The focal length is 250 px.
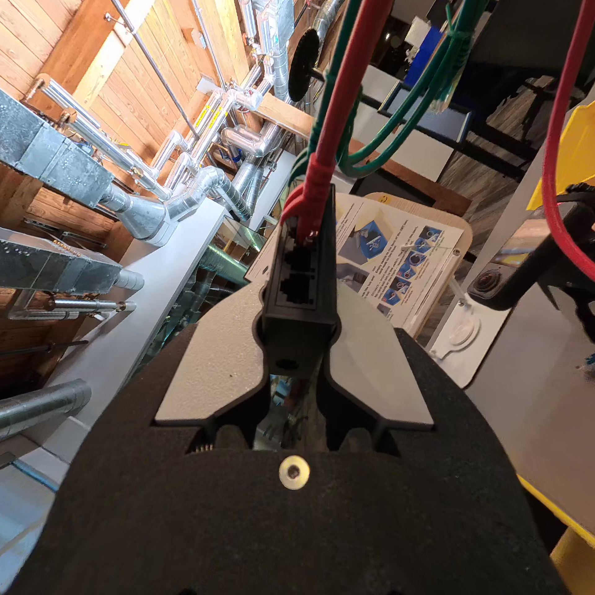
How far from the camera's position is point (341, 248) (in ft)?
1.754

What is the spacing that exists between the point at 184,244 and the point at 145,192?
81.5cm

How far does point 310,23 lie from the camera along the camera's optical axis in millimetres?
3675

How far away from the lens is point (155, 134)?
2.806 meters

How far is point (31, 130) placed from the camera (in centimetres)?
137.3

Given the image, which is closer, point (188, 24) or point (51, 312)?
point (51, 312)

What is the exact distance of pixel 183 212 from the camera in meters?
2.755

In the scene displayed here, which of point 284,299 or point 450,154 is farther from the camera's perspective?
point 450,154

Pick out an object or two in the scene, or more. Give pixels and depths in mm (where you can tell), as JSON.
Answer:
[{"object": "black switch", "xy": [299, 319], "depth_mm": 84}, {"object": "wooden board", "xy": [402, 257], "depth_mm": 488}, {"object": "red cord", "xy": [341, 106]}]

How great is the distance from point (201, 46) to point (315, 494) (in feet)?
11.853

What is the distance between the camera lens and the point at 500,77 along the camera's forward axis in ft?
6.299

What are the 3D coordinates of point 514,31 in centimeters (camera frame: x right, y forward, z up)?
(84.4, 97.2, 103.5)

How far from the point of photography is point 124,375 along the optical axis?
2.819 meters

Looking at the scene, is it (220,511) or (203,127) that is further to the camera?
(203,127)

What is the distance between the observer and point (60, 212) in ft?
7.676

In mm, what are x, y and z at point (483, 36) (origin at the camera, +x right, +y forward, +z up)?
(750, 1005, 1051)

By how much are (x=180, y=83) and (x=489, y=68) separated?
2.960 m

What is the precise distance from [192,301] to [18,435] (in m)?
2.525
